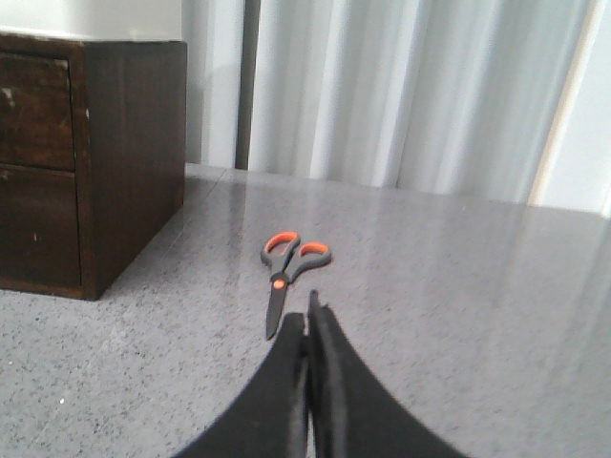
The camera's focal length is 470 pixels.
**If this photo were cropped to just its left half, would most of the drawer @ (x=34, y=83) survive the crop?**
yes

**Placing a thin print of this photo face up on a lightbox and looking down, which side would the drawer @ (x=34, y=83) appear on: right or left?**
left

